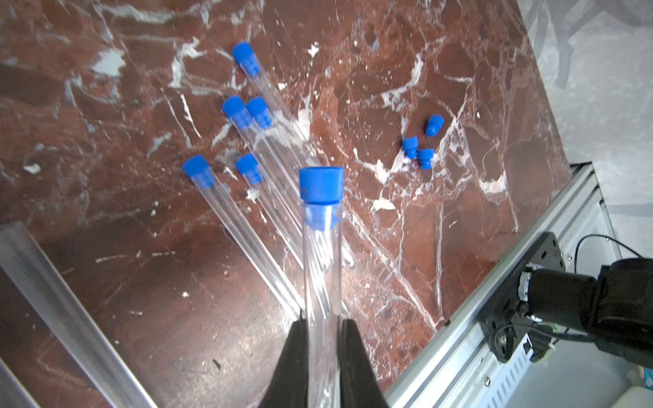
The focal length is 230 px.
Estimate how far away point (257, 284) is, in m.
0.184
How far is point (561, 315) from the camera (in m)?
0.273
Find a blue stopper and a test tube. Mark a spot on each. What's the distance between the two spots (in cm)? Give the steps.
Blue stopper: pixel (248, 167), depth ≈ 17.5 cm
Test tube: pixel (198, 170), depth ≈ 16.2 cm
Gap in the image plane ≈ 3.1 cm
Depth gap = 17.5 - 16.2 = 1.3 cm
Straight-line distance = √(gap in the image plane² + depth gap²) = √(3.1² + 1.3²) = 3.4 cm
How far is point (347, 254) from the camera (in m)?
0.219
